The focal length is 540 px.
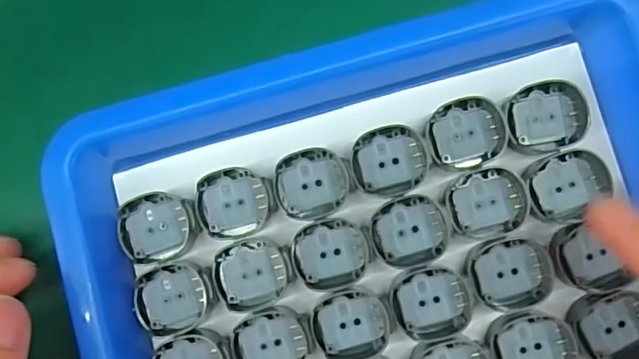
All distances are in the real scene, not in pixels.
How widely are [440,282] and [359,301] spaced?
0.098 ft

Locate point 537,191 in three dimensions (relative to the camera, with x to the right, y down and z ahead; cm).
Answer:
(7.9, 0.4, 19.5)

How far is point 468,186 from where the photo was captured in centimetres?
19.5

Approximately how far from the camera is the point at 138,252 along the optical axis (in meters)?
0.196

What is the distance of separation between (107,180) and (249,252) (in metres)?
0.060

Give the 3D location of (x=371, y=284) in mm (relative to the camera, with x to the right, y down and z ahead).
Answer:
(20, 39, 200)

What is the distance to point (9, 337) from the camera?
0.525 ft

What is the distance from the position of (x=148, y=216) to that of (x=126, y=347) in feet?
0.151

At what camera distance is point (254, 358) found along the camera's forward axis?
0.631ft

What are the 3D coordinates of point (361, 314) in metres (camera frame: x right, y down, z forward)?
(0.015, 0.048, 0.193)

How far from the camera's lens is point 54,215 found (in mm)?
182

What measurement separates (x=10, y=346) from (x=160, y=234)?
58 millimetres

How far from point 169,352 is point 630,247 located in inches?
6.10

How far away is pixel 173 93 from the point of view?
186mm

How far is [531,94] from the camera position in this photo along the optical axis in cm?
19.7

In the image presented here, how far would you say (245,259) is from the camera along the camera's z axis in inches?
7.72

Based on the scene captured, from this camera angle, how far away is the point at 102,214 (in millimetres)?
195

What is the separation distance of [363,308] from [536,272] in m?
0.063
